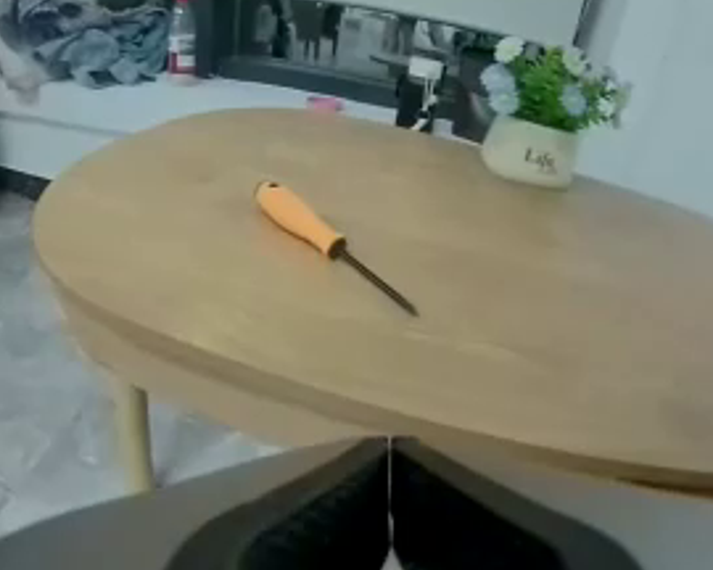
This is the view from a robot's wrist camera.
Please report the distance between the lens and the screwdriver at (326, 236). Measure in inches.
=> 11
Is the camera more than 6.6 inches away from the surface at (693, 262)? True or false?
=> True
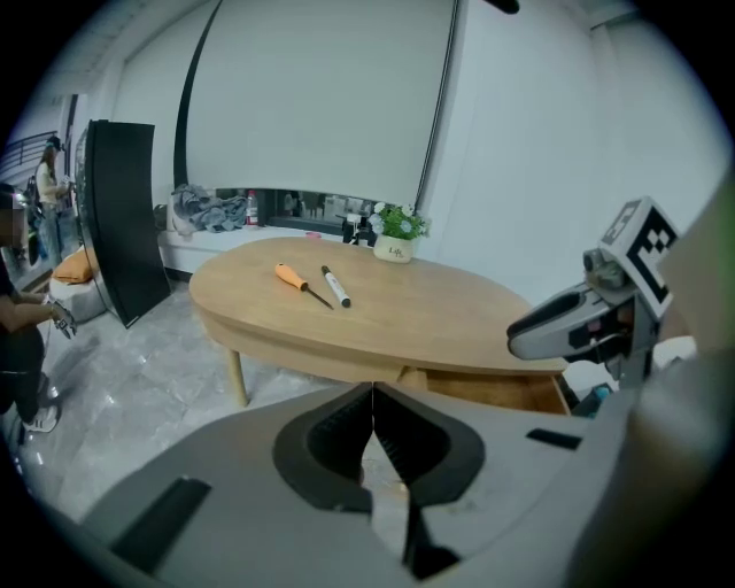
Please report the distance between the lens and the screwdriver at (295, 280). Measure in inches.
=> 12
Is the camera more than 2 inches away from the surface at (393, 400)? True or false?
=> True
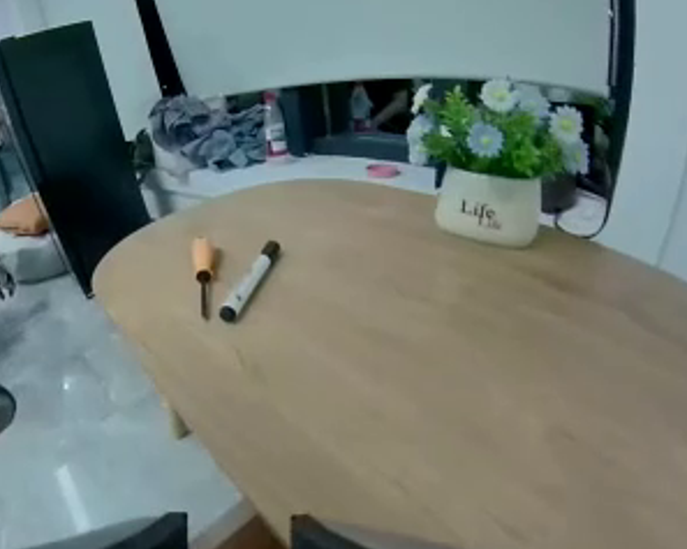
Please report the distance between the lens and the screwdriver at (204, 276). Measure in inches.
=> 14
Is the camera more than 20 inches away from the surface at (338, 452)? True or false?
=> False
